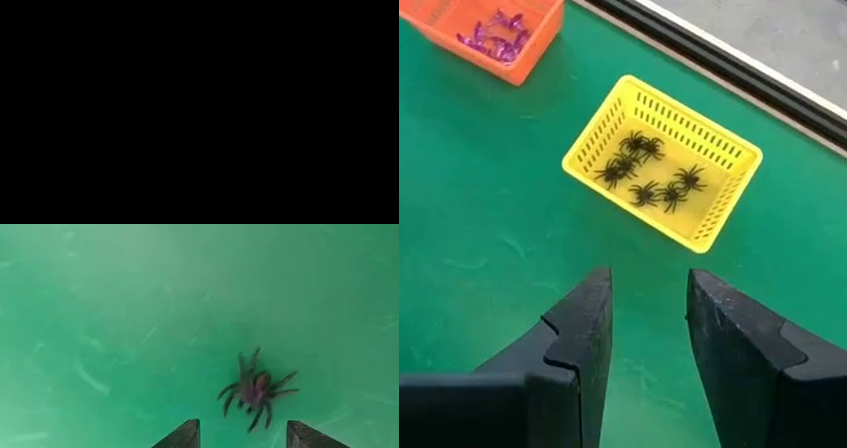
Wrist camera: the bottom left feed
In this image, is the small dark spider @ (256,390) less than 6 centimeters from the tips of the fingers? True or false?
True.
